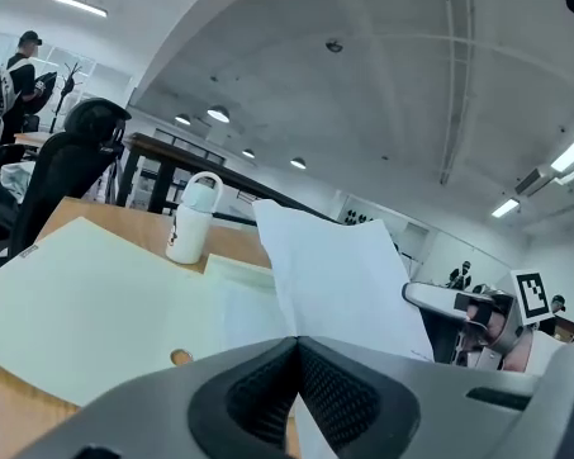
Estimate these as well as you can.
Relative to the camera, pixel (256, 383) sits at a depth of 64 mm.
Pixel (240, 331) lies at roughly 292 mm from the camera.
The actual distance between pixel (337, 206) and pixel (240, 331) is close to 5979 mm.
